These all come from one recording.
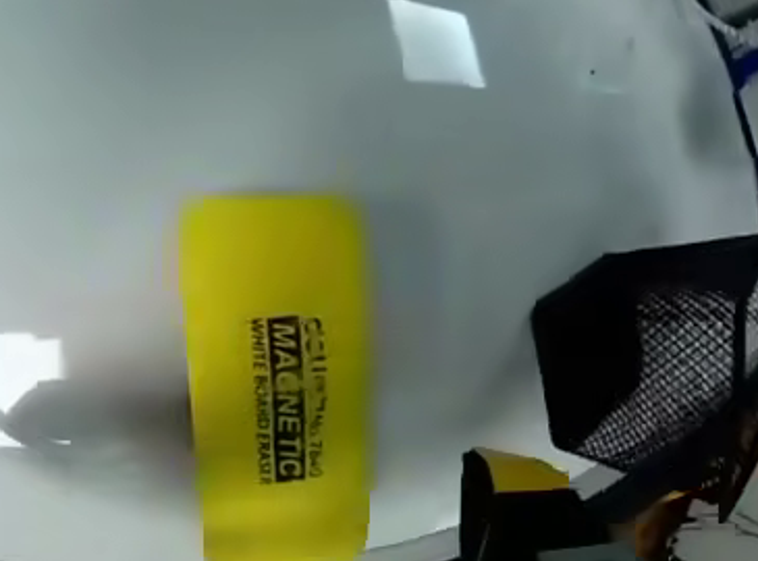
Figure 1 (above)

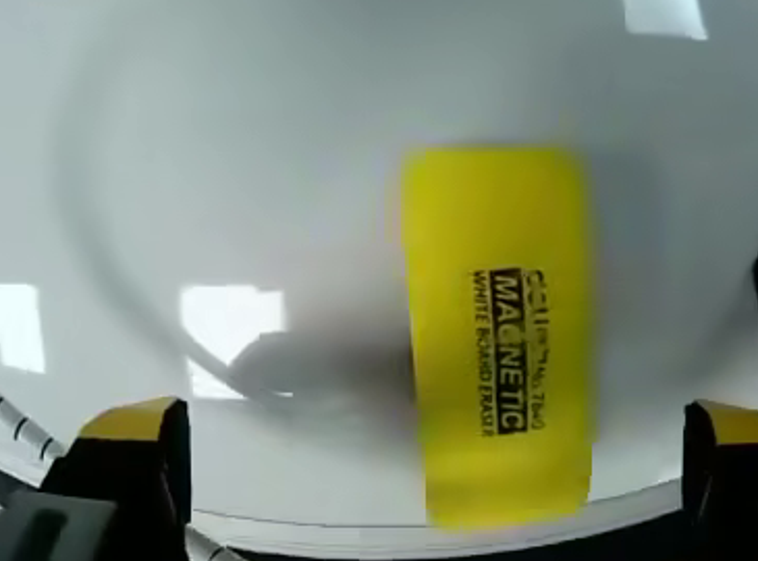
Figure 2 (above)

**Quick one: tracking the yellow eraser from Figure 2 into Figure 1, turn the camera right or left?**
Left.

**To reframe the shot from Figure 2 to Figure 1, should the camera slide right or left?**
Right.

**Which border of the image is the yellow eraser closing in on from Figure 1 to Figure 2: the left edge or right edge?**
Right edge.

